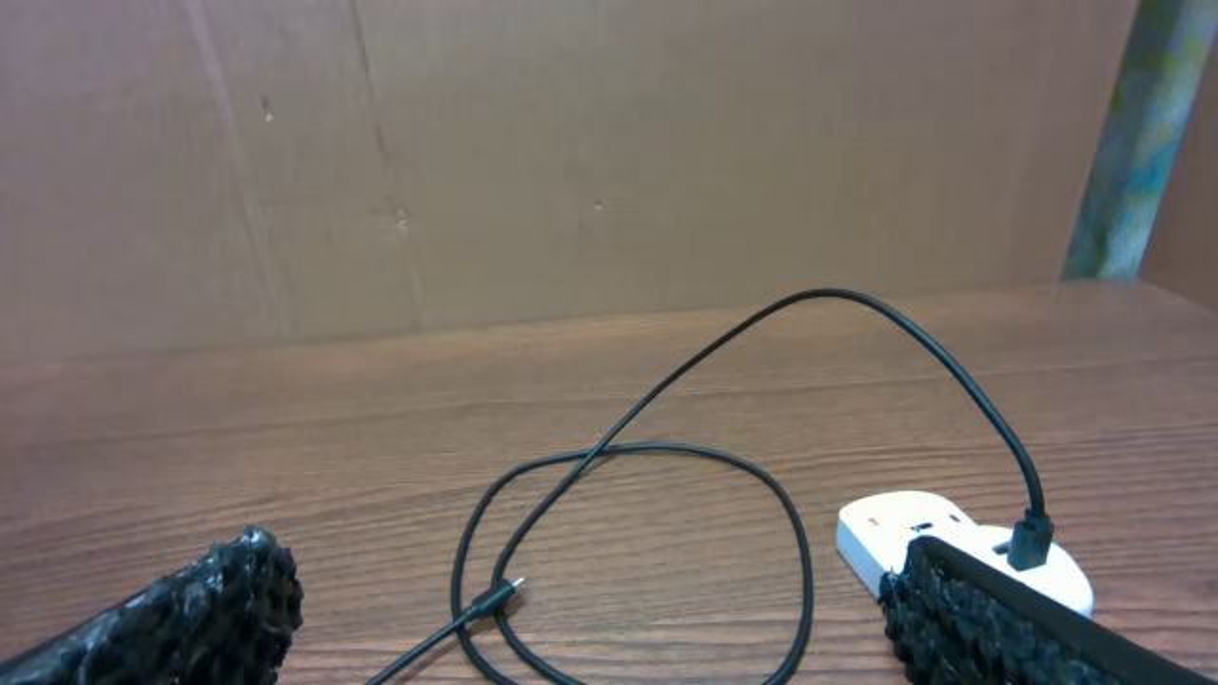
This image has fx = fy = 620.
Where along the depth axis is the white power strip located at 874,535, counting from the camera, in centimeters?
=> 30.1 cm
